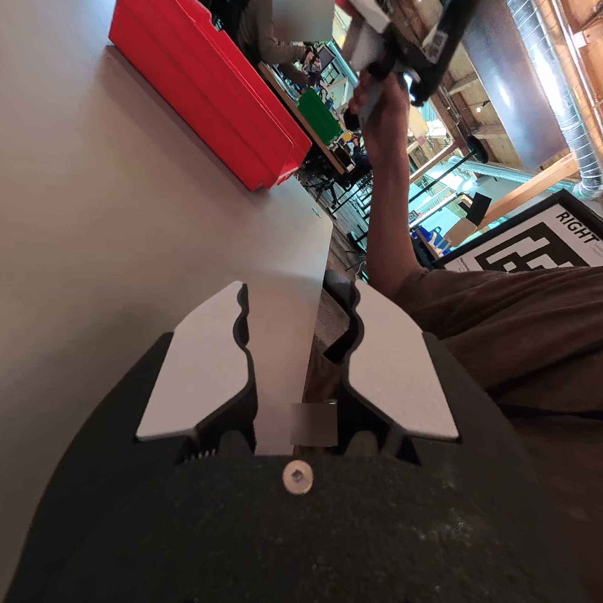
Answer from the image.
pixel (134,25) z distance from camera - 12.9 inches
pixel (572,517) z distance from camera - 7.5 inches
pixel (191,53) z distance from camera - 13.0 inches
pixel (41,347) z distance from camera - 5.1 inches
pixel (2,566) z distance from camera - 3.5 inches
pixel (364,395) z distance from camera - 2.7 inches
